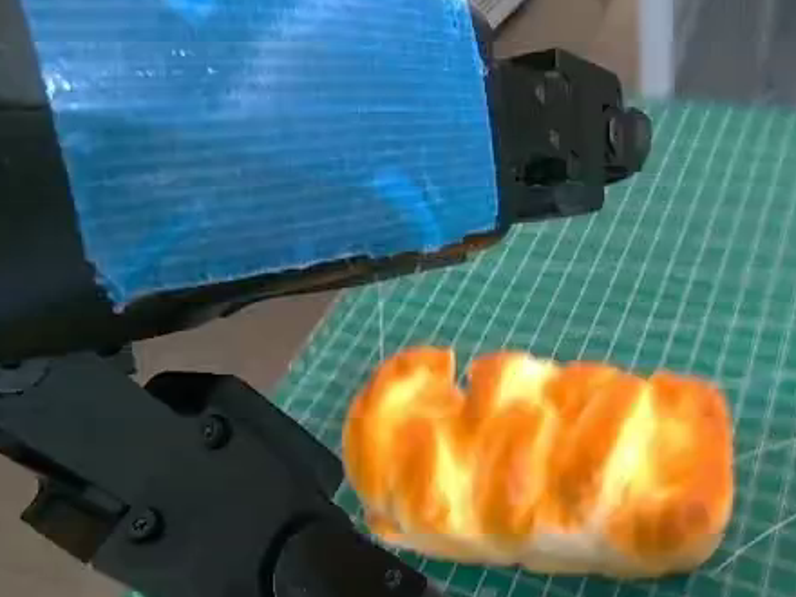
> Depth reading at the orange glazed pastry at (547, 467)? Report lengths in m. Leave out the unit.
0.19
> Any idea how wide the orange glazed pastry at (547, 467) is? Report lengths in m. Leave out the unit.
0.06
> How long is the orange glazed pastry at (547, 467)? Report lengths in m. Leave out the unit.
0.11
